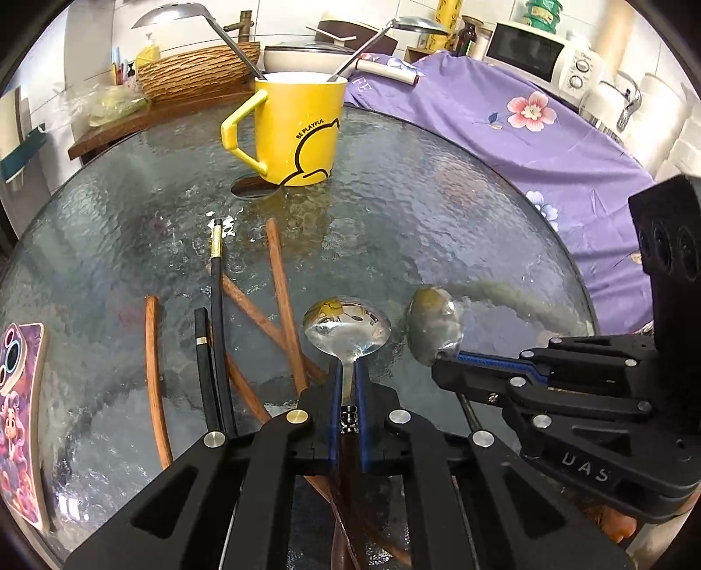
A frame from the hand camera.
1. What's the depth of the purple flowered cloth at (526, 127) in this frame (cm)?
about 53.9 cm
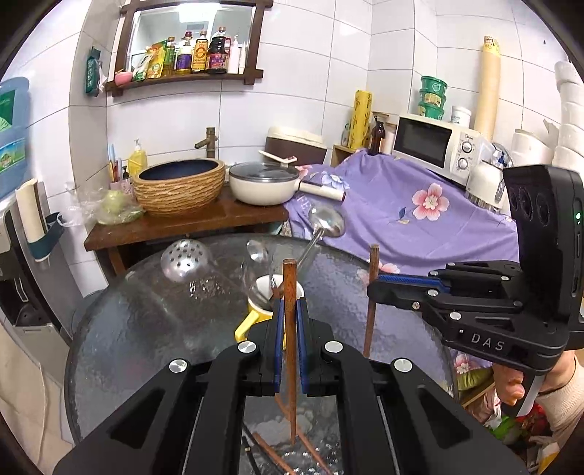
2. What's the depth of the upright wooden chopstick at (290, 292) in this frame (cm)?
about 12.0 cm
